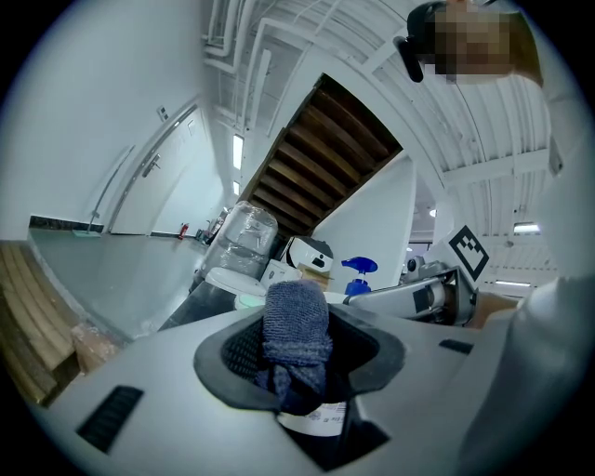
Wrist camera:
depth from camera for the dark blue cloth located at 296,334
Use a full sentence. Measured from the camera, the dark blue cloth located at 296,334 is 0.07 m away.
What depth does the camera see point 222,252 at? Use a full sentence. From where the picture was taken, point 222,252 is about 1.22 m away.
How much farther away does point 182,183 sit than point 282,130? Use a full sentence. Seen from the camera, point 182,183 lies further off than point 282,130 by about 0.42 m.
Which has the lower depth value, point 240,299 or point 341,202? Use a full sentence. Of point 240,299 and point 341,202, the one in front from the camera's view is point 240,299.
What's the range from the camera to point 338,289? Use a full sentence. Along the camera's viewing axis, point 338,289 is 1.50 m out.
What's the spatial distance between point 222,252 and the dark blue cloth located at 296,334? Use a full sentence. Taking depth into account, point 222,252 and the dark blue cloth located at 296,334 are 1.36 m apart.
